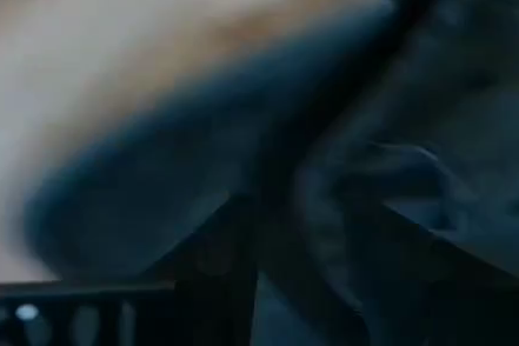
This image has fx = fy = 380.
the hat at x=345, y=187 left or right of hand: Right
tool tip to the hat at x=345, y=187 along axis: 2 inches
